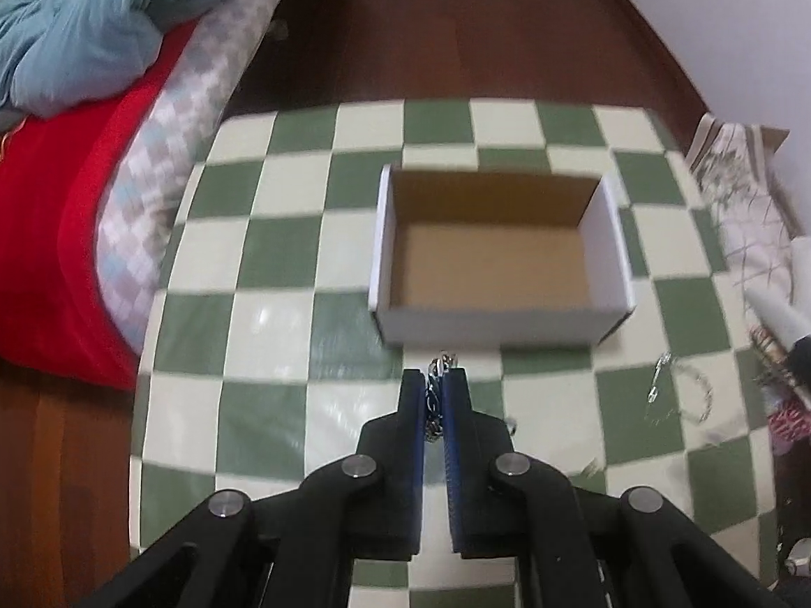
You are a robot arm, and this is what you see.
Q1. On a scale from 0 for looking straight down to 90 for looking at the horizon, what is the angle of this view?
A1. 24°

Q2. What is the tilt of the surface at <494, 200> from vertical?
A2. 3°

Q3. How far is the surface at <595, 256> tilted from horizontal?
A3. 88°

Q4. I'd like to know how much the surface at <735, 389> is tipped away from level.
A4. 0°

